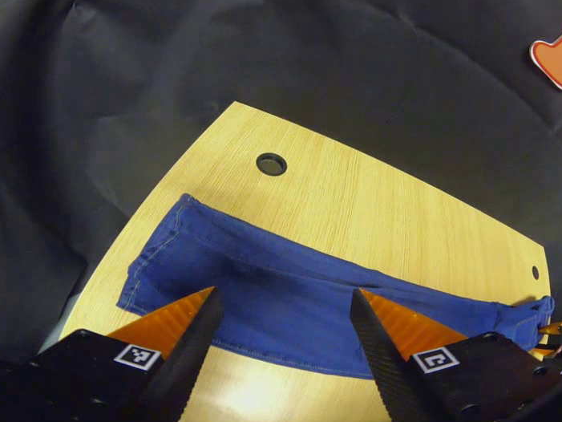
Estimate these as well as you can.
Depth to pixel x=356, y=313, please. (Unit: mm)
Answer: 139 millimeters
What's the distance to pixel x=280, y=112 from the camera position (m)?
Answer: 0.435 meters
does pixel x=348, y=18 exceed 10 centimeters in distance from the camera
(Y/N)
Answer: Y
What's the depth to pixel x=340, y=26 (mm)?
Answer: 257 millimeters
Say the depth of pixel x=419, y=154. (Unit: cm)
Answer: 43.6 centimeters
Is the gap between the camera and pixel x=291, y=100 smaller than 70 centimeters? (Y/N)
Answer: Y
